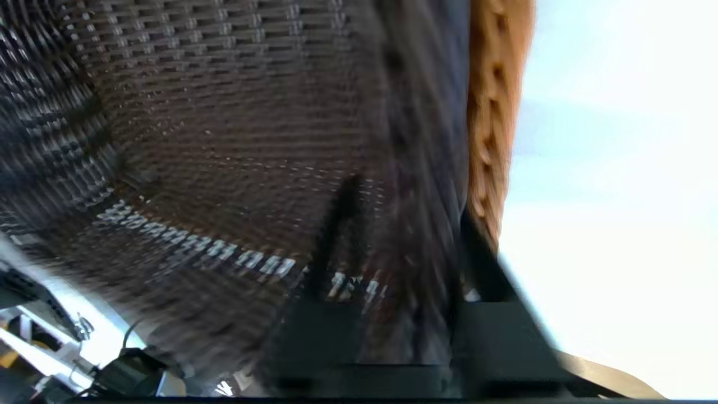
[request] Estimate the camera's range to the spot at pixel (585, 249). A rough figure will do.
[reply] About 11in.
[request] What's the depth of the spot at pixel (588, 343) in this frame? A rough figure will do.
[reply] About 12in.
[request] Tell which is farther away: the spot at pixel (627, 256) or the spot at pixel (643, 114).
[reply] The spot at pixel (627, 256).
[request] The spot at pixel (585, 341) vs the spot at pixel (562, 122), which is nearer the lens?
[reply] The spot at pixel (562, 122).
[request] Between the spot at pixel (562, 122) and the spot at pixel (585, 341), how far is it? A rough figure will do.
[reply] About 8in.
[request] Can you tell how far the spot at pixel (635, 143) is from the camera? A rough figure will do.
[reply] About 9in.
